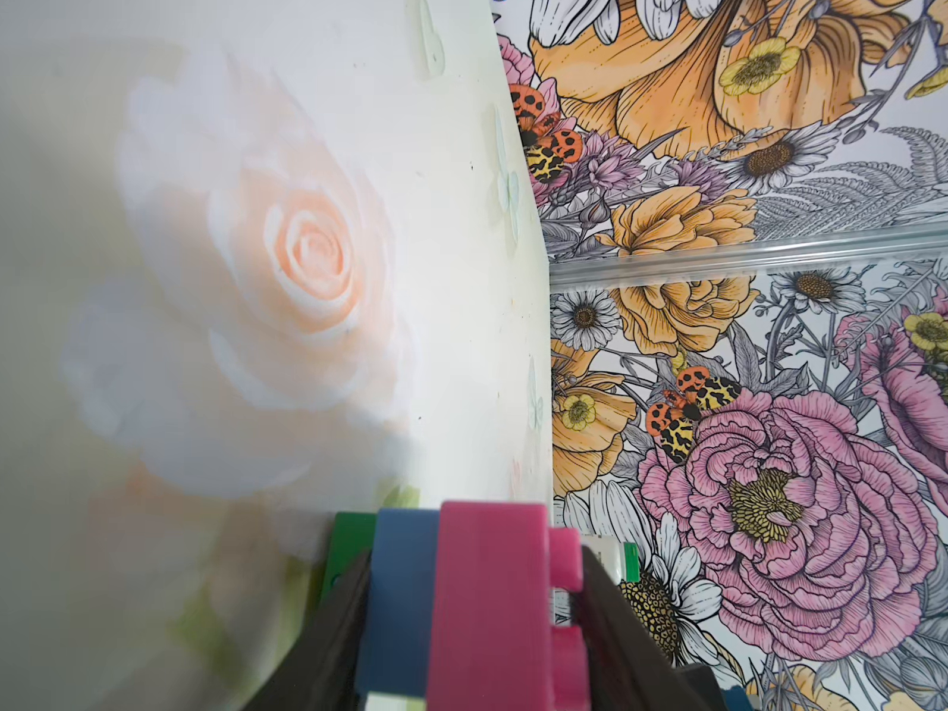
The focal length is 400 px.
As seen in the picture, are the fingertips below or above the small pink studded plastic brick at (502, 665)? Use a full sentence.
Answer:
In the picture, the fingertips are above the small pink studded plastic brick at (502, 665).
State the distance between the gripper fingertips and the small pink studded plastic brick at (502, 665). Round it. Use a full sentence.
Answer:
The small pink studded plastic brick at (502, 665) lies roughly 0.04m from the fingertips.
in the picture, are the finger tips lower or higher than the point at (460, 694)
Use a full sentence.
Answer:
The finger tips are higher in the picture.
